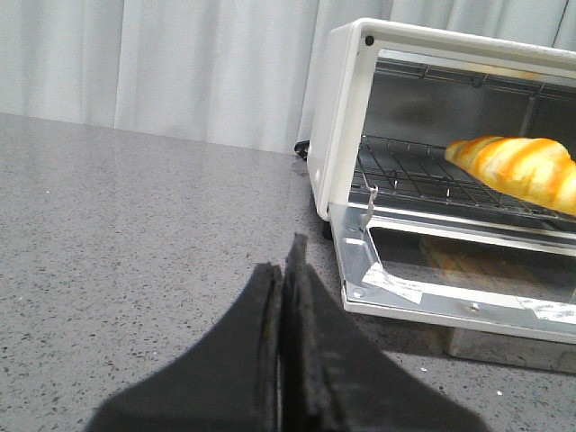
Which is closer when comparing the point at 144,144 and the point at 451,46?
the point at 451,46

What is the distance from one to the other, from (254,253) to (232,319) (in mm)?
296

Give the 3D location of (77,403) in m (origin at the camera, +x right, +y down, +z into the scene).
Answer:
(-0.098, 0.097, 0.207)

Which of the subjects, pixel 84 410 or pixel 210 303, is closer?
pixel 84 410

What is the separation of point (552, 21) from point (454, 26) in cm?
15.1

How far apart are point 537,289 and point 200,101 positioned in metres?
0.56

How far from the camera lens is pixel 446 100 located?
601 mm

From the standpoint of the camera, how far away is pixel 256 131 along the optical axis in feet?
2.51

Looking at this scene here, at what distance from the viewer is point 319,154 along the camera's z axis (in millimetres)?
465

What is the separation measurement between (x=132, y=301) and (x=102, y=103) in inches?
21.21

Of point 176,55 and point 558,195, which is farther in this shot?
point 176,55

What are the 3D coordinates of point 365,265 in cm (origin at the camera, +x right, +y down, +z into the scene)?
(5.4, 4.9, 30.7)

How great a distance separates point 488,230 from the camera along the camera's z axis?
41.1 cm

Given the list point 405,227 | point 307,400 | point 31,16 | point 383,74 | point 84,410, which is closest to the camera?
point 307,400

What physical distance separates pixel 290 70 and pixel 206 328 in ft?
1.75

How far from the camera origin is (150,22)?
69.3 cm

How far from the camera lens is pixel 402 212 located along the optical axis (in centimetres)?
41.9

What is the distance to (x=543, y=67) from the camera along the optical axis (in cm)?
35.6

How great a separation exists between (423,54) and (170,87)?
0.48m

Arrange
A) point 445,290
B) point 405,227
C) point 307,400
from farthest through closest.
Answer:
point 405,227 > point 445,290 > point 307,400

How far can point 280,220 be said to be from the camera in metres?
0.47

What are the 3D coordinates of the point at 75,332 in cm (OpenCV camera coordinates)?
(-12.2, 7.8, 25.3)

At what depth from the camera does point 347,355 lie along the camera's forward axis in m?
0.07
